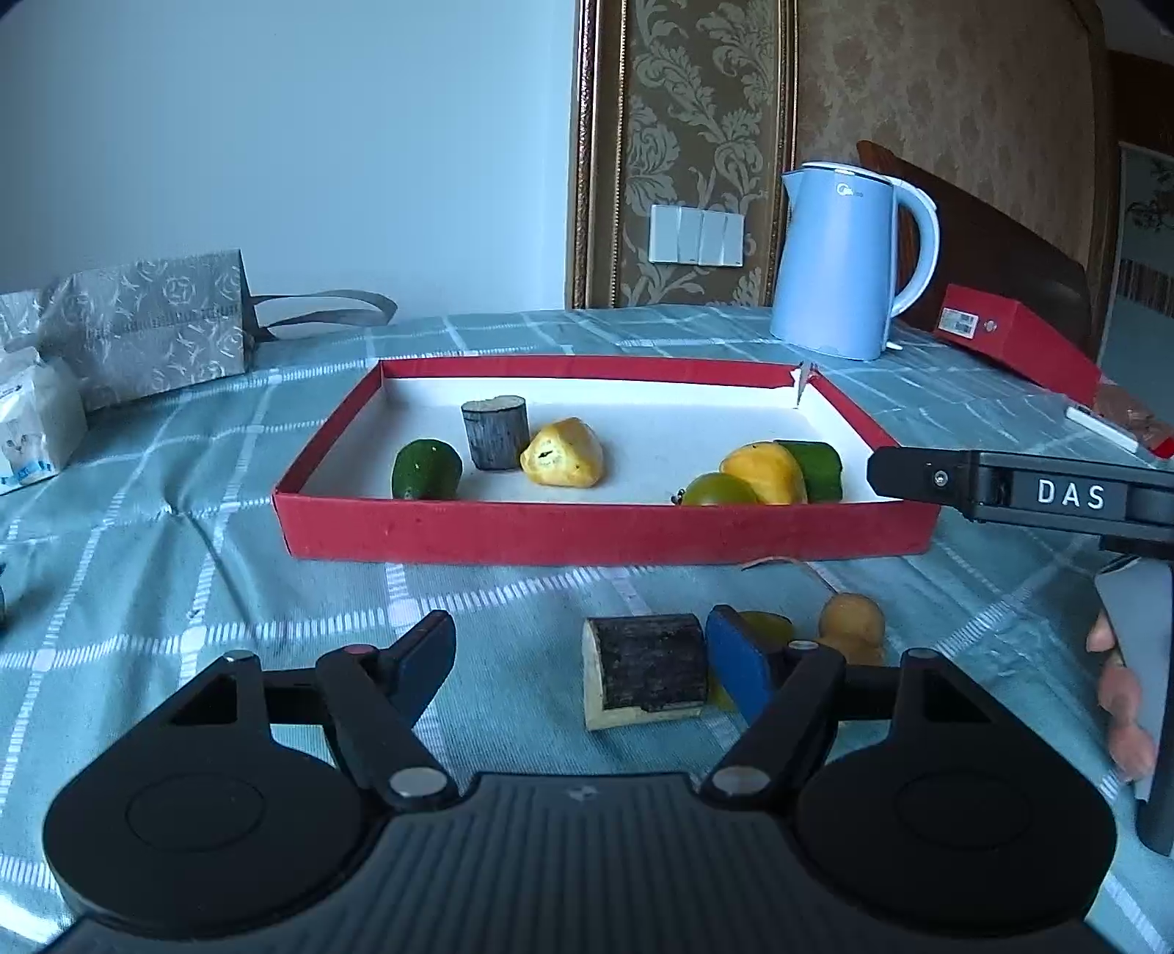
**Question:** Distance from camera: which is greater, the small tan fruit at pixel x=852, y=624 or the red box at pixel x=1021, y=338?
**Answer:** the red box

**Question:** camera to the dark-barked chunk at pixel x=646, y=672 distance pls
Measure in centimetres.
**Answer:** 14.0cm

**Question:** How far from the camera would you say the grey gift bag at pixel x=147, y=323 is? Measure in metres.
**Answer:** 0.367m

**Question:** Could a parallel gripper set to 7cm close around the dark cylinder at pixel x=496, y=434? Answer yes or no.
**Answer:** yes

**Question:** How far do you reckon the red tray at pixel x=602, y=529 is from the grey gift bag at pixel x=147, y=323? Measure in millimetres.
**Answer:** 459mm

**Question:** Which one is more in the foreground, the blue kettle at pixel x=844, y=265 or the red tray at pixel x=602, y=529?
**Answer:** the red tray

